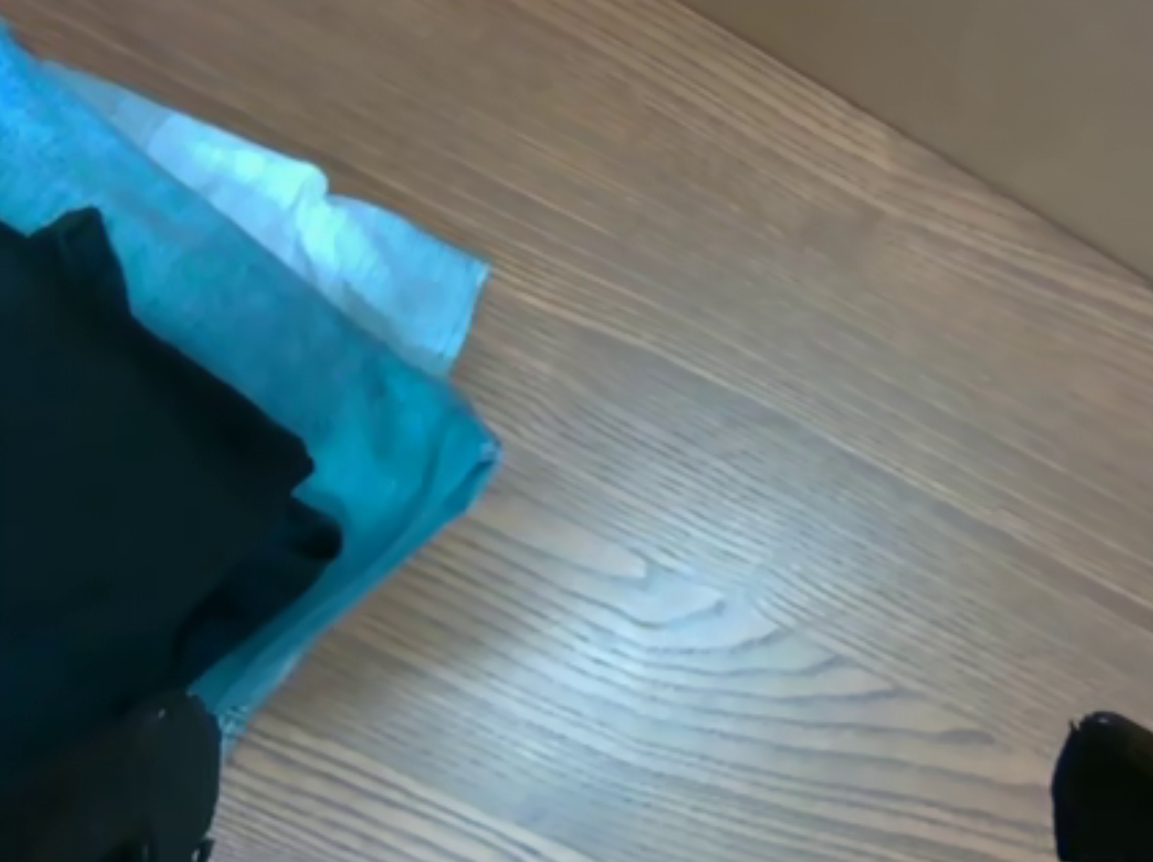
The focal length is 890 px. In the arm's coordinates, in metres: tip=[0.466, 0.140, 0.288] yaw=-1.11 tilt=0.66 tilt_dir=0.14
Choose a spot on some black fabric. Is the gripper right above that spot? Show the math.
Black fabric: at (28, 480)
Going straight down, the gripper lands at: (478, 619)
Offset right in the image ~ -0.125 m
Offset up in the image ~ 0.042 m
Image right, in the arm's axes = (cos(yaw), sin(yaw)) = (cos(-1.11), sin(-1.11)) = (0.445, -0.896)
Image up, in the arm's axes = (-sin(yaw), cos(yaw)) = (0.896, 0.445)
Move = offset right * image right + offset up * image up = -0.125 * (0.445, -0.896) + 0.042 * (0.896, 0.445) = (-0.018, 0.131) m
Target = tip + move = (0.466, 0.140) + (-0.018, 0.131) = (0.448, 0.271) m
Distance to move = sqrt((-0.018)**2 + 0.131**2) = 0.132 m
Lined up (within 0.02 m)? 0.132 >= 0.02, so no
